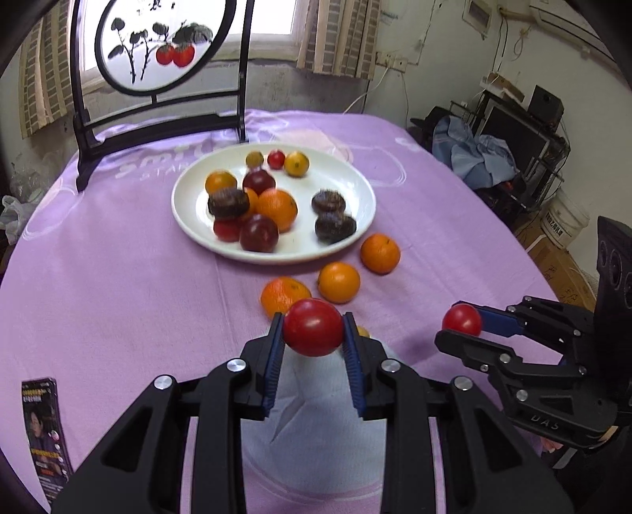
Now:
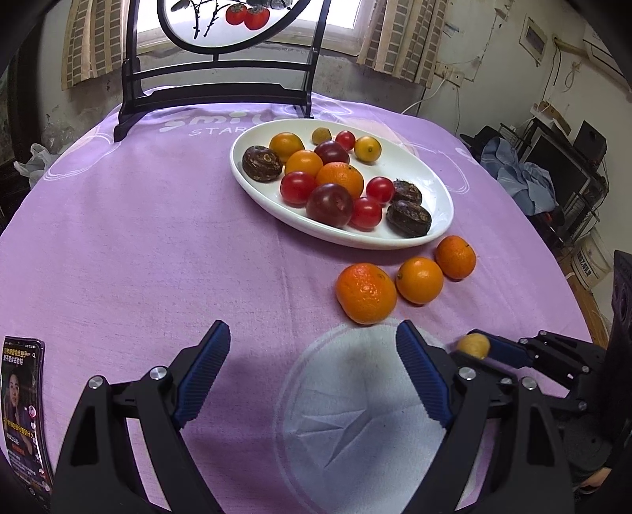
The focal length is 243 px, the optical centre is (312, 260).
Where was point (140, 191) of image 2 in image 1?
[106, 241]
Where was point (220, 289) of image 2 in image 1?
[177, 314]
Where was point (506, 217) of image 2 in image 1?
[447, 200]
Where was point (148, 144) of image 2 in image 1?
[107, 192]
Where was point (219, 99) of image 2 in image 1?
[163, 136]
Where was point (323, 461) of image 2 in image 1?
[268, 438]
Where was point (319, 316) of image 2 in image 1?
[253, 325]
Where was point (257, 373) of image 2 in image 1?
hidden
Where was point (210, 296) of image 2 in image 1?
[170, 320]
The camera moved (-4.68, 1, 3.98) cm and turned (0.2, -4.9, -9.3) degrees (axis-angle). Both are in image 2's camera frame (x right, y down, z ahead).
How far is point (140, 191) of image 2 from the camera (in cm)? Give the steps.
Same point in image 1: (106, 241)
Lens distortion: too large to triangulate
Depth ≈ 20.4 cm
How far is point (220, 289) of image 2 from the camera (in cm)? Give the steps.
Same point in image 1: (177, 314)
Lens distortion: too large to triangulate
Depth ≈ 16.2 cm
